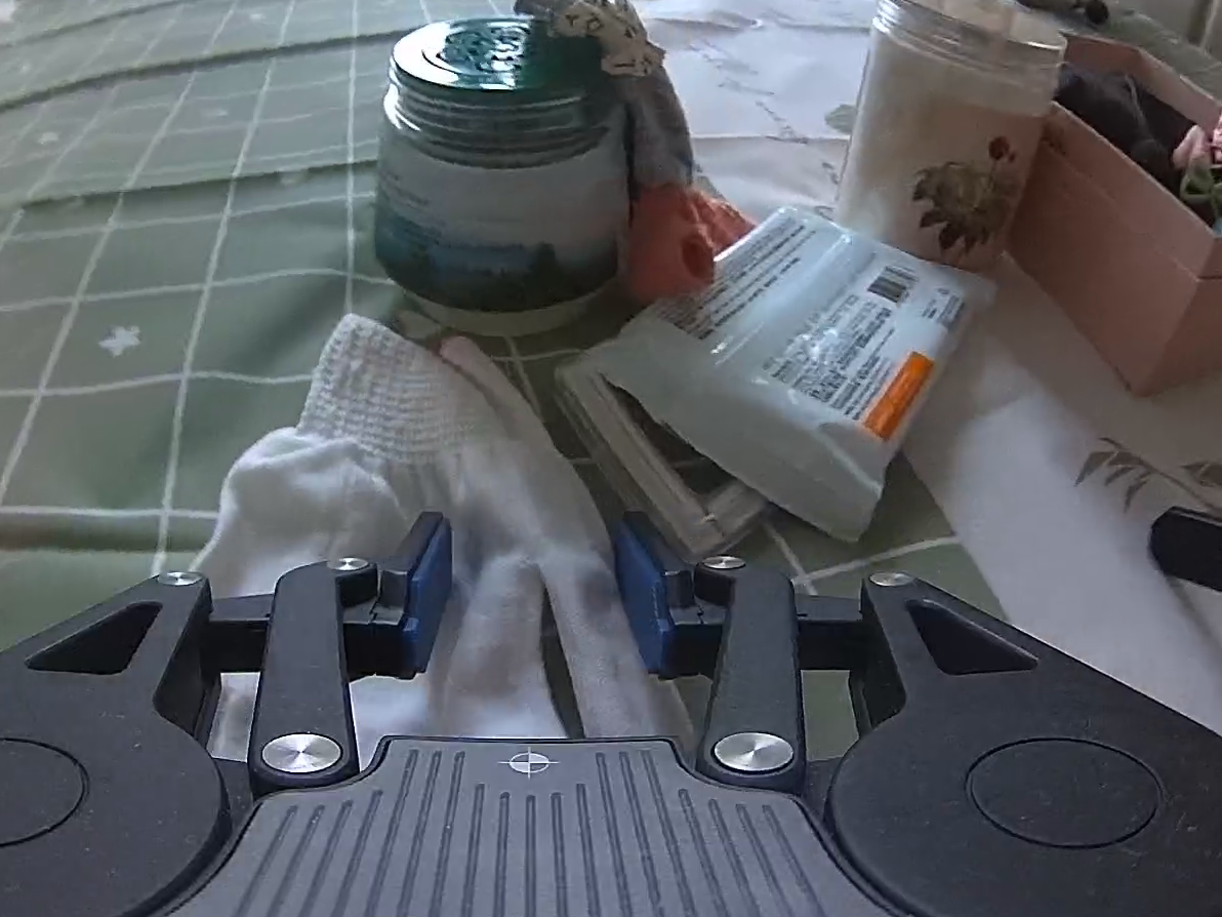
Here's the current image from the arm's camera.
Query: If the camera turned toward the white jar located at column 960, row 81 and badly overshot, from which edge of the view would the white jar leave, left or right?
Result: left
Query: If the robot shifts sideways to the camera's left, does it go away from or toward the plastic packet located at column 800, row 368?
Result: away from
